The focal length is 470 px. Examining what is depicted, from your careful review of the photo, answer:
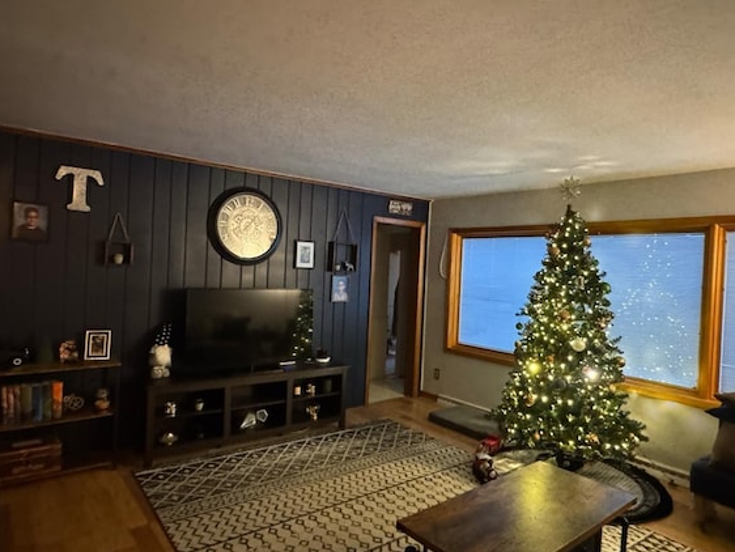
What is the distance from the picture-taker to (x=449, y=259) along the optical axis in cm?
544

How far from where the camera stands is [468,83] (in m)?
2.10

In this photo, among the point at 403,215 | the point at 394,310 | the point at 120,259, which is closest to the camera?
the point at 120,259

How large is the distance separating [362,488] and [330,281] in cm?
216

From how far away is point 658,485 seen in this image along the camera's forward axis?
342 cm

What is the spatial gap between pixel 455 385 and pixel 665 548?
276 cm

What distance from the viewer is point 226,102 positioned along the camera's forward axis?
2.52m

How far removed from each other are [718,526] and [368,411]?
3076mm

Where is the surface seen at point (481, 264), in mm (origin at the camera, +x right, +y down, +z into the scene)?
(1300, -126, 5226)

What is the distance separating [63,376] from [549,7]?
3814mm

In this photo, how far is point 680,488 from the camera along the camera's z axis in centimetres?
344

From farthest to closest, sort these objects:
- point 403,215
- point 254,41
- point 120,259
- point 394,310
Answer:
point 394,310, point 403,215, point 120,259, point 254,41

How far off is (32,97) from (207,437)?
2.62 meters

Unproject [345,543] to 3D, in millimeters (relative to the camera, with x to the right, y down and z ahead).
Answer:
(-117, 1490, 2614)

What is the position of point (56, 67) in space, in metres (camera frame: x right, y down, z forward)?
(-1.42, -0.95, 2.17)

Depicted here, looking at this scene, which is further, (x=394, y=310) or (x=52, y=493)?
(x=394, y=310)

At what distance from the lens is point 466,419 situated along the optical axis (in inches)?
184

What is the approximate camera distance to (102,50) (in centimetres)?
197

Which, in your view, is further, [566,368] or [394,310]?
[394,310]

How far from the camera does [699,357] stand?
11.5 feet

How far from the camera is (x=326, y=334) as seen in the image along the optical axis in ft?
15.9

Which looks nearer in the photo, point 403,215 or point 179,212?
point 179,212

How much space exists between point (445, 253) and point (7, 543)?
441 cm
